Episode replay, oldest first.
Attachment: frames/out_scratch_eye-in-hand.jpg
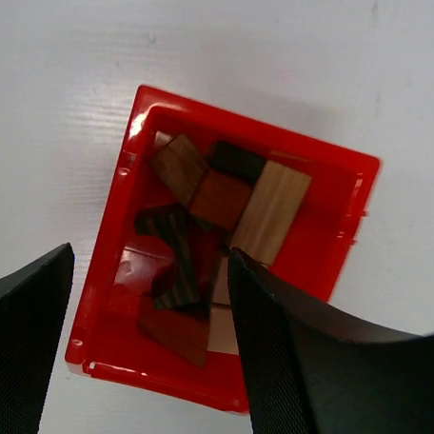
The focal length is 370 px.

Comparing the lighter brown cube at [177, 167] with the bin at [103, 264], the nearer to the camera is the bin.
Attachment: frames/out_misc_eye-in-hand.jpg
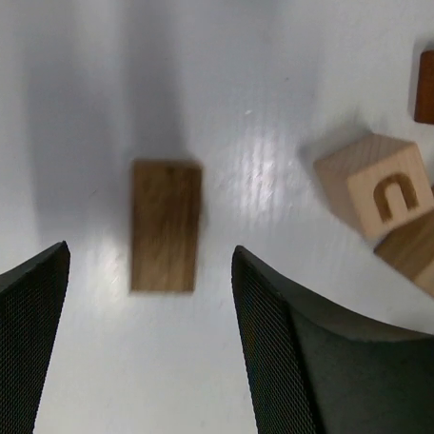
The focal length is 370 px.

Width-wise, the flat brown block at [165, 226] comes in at 1.1 inches.
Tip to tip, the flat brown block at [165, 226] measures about 2.4 inches.
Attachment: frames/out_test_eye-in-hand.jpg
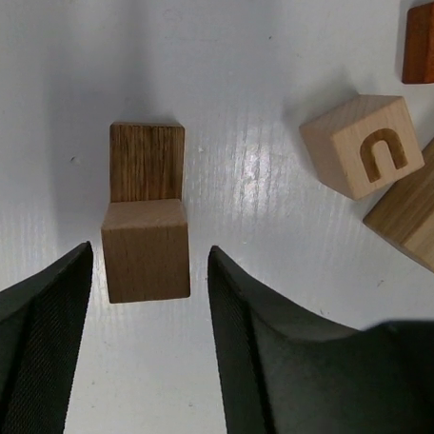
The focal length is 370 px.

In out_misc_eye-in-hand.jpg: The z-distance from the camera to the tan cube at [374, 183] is 5.6 inches.
